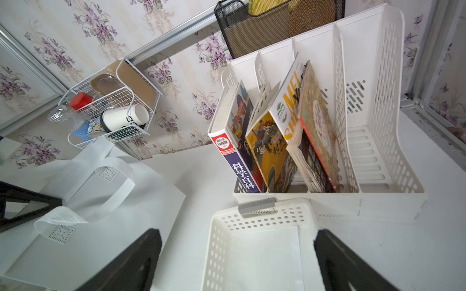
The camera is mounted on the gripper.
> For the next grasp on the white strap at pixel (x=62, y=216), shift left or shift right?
left
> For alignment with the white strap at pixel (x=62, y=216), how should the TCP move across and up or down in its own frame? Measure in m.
left: 0.271 metres, down: 0.119 metres
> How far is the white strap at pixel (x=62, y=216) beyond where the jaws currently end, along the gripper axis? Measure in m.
0.115 metres
